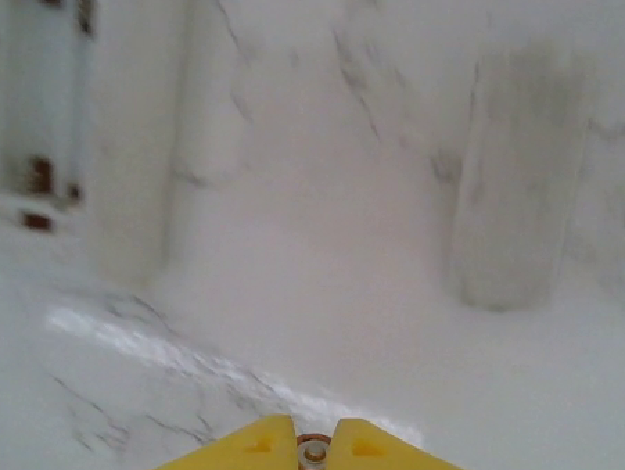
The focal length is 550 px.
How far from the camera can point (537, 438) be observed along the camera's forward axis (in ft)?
0.462

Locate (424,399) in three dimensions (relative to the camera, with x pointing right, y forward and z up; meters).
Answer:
(0.029, 0.142, -0.043)

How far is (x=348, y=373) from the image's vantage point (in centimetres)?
14.4

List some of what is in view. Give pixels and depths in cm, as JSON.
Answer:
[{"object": "remote control", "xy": [136, 83], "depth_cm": 11.6}]

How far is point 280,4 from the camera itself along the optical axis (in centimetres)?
12.7

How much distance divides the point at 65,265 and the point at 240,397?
5.9 cm

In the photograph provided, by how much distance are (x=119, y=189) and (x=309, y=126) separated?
1.82 inches

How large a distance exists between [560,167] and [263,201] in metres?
0.069

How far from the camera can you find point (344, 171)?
0.133 metres

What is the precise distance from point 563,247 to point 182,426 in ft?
0.367

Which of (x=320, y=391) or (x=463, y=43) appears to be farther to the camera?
(x=320, y=391)

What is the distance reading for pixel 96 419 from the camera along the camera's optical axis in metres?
0.156

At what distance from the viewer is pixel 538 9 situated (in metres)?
0.120

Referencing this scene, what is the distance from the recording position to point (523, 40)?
4.80 inches

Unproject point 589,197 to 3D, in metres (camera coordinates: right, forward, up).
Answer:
(0.065, 0.127, 0.009)

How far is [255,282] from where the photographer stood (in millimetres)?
141
